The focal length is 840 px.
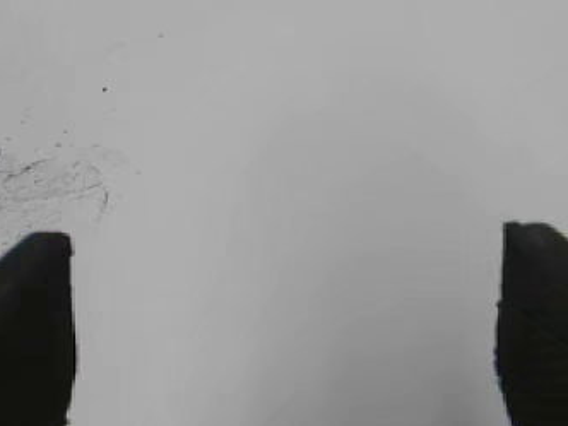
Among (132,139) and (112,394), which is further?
(132,139)

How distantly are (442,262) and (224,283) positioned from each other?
0.320 ft

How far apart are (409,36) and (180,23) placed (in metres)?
0.12

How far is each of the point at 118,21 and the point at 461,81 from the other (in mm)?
188

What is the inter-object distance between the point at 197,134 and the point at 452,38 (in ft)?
0.48

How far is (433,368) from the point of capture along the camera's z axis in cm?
35.8

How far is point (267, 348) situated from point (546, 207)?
0.14 metres

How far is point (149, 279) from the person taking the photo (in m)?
0.38

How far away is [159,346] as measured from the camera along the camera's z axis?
366mm

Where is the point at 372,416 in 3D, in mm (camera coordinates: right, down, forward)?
(35, 81, 350)

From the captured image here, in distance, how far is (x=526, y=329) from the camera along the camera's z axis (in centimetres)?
11.0

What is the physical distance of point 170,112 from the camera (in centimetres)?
42.4

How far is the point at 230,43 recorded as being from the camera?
0.45 metres

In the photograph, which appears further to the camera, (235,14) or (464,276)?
(235,14)

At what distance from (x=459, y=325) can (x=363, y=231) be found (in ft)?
0.19

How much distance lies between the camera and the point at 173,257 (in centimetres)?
38.5

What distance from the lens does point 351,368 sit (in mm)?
359

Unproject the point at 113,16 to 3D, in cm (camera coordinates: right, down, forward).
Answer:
(-9.4, -10.8, 45.7)

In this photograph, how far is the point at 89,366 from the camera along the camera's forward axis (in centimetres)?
36.3

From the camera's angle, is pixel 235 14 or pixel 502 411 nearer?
pixel 502 411

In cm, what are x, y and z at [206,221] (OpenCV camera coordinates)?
(-3.6, 0.4, 39.4)
